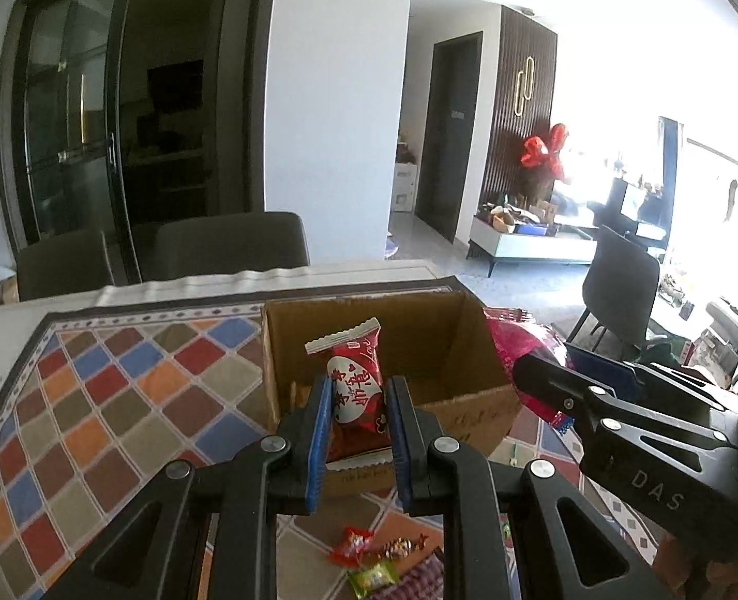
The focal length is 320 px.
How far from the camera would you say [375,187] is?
1.435 m

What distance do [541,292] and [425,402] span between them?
2341 mm

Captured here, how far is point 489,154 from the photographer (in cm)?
227.4

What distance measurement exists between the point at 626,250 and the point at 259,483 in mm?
1418

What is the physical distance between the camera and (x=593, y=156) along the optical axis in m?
2.464

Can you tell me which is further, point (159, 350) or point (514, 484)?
point (159, 350)

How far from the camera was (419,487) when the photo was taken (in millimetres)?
66

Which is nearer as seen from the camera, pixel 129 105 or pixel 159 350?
pixel 159 350

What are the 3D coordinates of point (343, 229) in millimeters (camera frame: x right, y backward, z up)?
(-120, -1500, 339)

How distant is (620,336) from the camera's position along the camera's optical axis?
1.081 meters

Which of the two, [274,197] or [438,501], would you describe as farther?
[274,197]

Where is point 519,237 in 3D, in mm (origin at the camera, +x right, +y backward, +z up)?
(1180, -2266, 493)

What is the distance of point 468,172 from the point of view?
2.586 meters

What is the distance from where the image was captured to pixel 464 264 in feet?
8.517

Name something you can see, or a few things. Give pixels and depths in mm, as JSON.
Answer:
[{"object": "open cardboard box", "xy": [440, 346], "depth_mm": 390}, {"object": "checkered tablecloth", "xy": [104, 418], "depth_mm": 297}, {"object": "small red snack packet", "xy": [355, 392], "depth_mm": 117}]

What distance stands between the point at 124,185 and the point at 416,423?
1.699 metres

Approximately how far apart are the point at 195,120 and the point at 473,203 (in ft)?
9.305

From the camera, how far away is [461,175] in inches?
111.44
